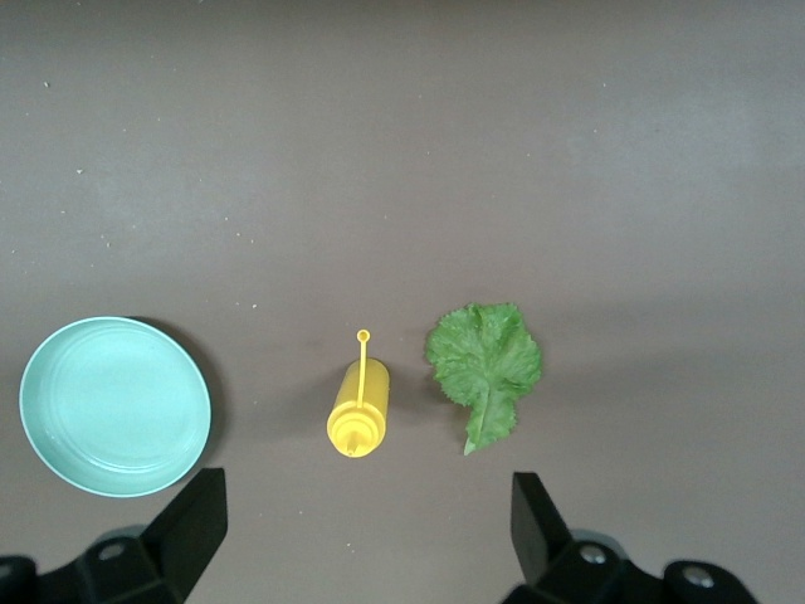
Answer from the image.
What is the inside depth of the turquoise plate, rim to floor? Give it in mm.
approx. 19 millimetres
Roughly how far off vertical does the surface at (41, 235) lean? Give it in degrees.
approx. 90 deg
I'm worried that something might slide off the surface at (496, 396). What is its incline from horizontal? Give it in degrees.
approx. 17 deg
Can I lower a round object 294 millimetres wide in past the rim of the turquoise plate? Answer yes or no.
no
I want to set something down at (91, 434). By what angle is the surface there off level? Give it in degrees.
approx. 2 deg
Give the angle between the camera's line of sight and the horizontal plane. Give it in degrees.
approx. 82 deg
